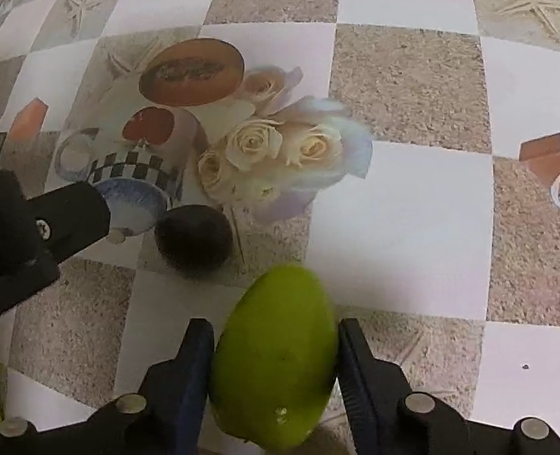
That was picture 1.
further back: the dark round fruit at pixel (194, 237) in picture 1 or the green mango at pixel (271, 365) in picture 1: the dark round fruit
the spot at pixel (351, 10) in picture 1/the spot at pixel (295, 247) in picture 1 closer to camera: the spot at pixel (295, 247) in picture 1
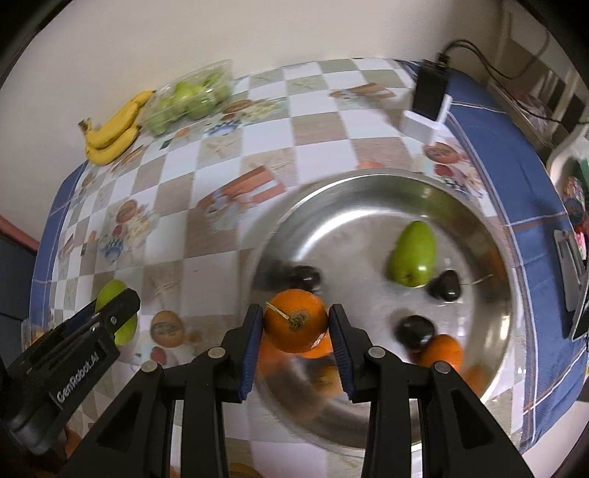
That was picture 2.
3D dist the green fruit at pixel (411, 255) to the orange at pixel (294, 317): 10.1 cm
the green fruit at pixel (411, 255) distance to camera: 15.1 cm
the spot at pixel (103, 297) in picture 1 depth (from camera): 15.2 cm
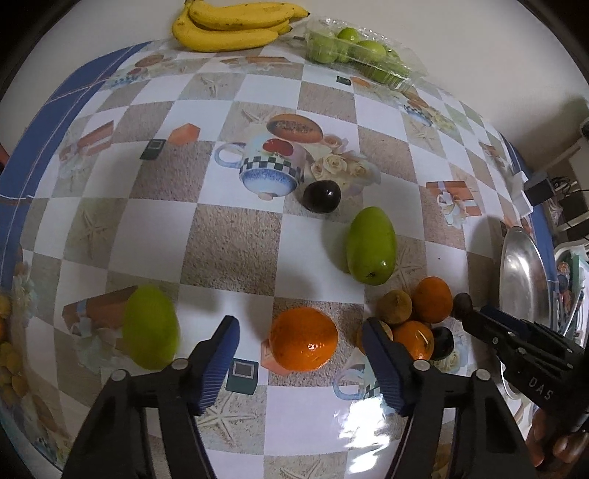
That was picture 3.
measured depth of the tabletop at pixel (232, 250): 15.4 cm
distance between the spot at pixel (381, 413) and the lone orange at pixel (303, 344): 10.7 cm
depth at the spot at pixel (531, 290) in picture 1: 12.0 cm
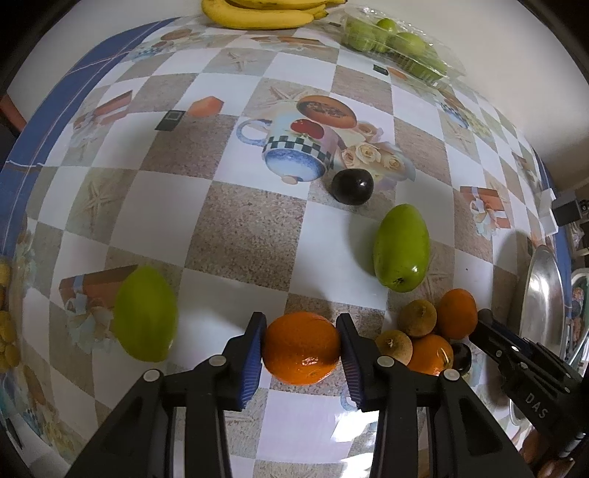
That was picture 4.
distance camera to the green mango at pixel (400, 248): 11.8 cm
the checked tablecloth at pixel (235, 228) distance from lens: 13.8 cm
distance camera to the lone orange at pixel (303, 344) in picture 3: 11.5 cm
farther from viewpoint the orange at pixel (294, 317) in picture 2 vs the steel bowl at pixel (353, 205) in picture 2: the steel bowl
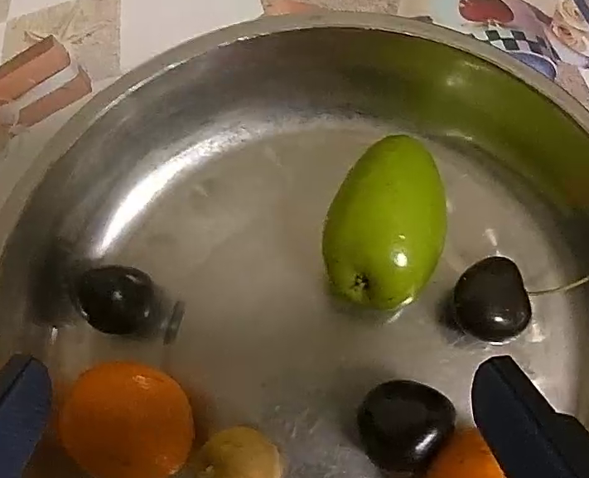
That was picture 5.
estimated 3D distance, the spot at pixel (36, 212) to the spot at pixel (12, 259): 1.8 cm
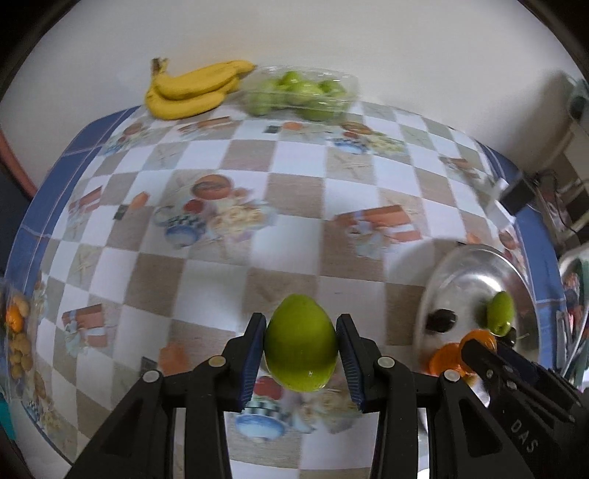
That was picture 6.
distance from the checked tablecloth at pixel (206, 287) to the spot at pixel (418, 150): 37.0 cm
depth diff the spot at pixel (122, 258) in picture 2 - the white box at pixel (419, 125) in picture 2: 4.3 cm
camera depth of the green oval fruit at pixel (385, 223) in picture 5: 14.2 cm
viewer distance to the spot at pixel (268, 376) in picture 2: 14.9 cm
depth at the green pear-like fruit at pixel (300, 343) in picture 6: 9.9 cm
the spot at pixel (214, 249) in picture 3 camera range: 15.2 cm
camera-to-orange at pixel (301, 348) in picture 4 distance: 9.6 cm
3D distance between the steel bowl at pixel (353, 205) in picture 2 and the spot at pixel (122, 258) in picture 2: 30.0 cm
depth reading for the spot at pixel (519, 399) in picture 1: 11.1 cm
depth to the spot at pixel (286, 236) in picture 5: 17.9 cm
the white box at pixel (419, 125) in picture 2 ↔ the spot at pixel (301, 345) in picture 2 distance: 26.4 cm
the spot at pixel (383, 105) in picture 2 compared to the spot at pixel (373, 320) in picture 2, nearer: the spot at pixel (373, 320) in picture 2
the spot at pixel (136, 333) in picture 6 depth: 17.6 cm
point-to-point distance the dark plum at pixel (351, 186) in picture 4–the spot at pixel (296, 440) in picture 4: 17.3 cm
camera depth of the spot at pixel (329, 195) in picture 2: 18.9 cm
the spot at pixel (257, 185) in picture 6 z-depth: 25.2 cm
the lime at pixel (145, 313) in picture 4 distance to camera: 9.1 cm
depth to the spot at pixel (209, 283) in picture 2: 21.2 cm
